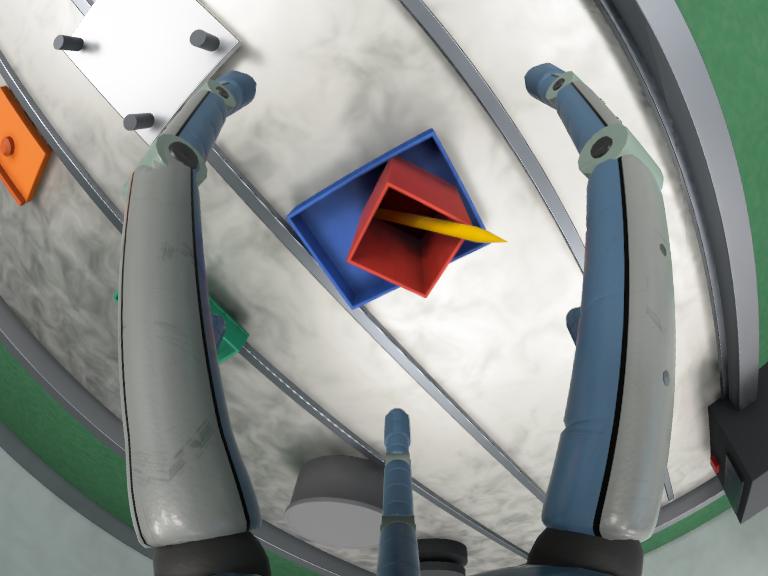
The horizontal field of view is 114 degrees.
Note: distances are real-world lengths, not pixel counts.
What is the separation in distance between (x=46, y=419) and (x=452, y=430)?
3346 millimetres

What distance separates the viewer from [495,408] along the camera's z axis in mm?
511

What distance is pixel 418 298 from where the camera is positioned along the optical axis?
1.406 feet

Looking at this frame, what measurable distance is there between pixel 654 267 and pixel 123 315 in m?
0.076

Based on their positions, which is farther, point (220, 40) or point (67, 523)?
point (67, 523)

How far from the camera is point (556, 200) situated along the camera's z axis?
0.349 metres

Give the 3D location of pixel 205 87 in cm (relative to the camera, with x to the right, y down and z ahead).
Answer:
(-5.3, -5.9, 9.5)

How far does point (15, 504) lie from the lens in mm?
2111

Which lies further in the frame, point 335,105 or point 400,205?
point 400,205

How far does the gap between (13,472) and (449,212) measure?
15.366 feet

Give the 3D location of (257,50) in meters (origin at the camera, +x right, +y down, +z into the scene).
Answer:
(-0.119, -0.224, 0.304)

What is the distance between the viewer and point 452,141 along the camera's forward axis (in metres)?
0.341

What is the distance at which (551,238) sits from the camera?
0.382 m

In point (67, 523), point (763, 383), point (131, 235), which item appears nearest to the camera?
point (131, 235)

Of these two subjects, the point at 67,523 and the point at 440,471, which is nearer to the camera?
the point at 440,471

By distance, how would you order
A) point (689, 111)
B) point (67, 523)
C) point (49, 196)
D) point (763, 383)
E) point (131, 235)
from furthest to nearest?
point (67, 523), point (763, 383), point (49, 196), point (689, 111), point (131, 235)

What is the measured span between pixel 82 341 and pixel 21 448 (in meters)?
4.097

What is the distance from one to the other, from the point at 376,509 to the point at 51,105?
28.24 inches

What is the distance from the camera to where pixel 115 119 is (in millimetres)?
335

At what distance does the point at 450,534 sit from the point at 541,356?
53.3 cm

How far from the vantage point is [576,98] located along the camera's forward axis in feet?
0.275

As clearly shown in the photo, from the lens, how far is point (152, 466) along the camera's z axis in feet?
0.115

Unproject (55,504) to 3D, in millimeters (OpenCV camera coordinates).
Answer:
(-3381, 2228, 2502)
